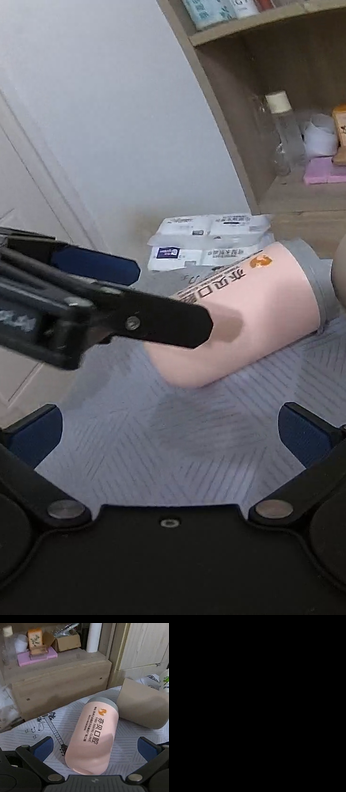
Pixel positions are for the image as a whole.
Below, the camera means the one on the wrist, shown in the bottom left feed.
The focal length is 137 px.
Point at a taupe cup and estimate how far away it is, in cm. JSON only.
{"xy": [145, 711], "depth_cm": 22.5}
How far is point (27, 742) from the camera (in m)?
0.20
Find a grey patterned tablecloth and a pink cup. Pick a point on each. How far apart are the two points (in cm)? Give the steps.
Grey patterned tablecloth: at (129, 737), depth ~ 24.2 cm
Pink cup: at (94, 737), depth ~ 16.8 cm
Difference across the image ~ 6.7 cm
Depth difference = 24.2 - 16.8 = 7.4 cm
Straight-line distance = sqrt(difference across the image**2 + depth difference**2) = sqrt(6.7**2 + 7.4**2) = 10.0 cm
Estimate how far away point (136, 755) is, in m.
0.22
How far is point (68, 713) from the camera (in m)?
0.26
